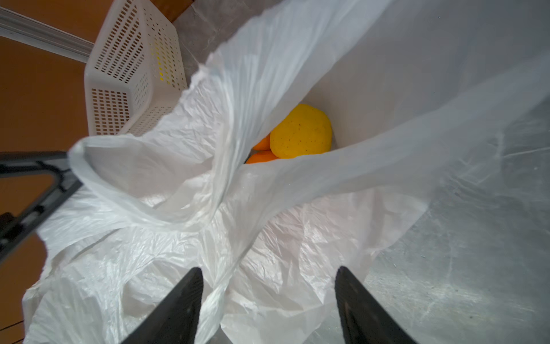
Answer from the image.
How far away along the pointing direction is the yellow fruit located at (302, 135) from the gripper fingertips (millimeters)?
153 millimeters.
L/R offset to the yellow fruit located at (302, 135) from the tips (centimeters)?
4.2 centimeters to the right.
